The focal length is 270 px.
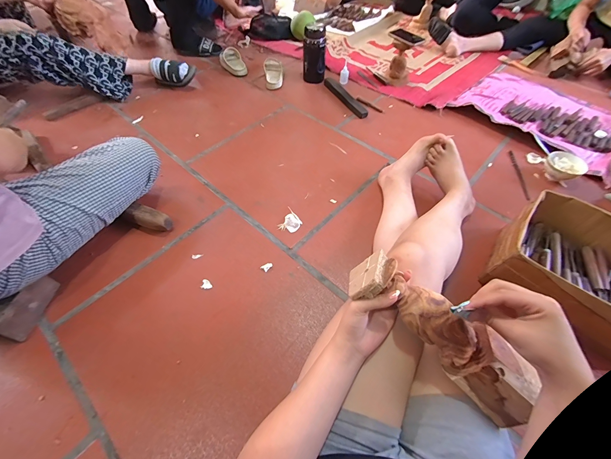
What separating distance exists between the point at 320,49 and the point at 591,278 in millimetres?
1205

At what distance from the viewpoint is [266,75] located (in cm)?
127.6

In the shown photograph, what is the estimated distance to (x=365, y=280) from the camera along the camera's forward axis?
384 mm

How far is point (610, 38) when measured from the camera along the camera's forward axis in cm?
152.8

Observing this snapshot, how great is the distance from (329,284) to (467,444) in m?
0.383

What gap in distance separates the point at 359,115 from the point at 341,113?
0.260 ft

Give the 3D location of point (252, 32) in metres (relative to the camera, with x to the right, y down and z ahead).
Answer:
(-0.306, -1.137, 1.560)

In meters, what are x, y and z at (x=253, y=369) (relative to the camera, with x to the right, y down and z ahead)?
(-0.109, 0.292, 0.566)

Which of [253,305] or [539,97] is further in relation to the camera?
[539,97]

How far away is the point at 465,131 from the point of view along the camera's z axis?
1089 mm

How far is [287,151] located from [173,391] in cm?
77.6

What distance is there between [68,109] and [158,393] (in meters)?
1.269

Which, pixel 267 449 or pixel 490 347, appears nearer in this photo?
pixel 267 449

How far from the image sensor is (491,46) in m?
1.472

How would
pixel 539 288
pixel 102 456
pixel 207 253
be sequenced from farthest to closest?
pixel 207 253 → pixel 539 288 → pixel 102 456

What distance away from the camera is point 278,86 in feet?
4.058

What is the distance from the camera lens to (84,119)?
1123 mm

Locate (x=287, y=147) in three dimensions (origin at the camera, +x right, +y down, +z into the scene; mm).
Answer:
(-68, -304, 1000)

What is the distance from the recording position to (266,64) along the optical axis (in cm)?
132.9

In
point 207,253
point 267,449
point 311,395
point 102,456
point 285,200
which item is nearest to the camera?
point 267,449

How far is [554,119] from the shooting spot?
3.703 feet

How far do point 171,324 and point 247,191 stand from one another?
16.71 inches

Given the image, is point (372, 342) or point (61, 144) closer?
point (372, 342)
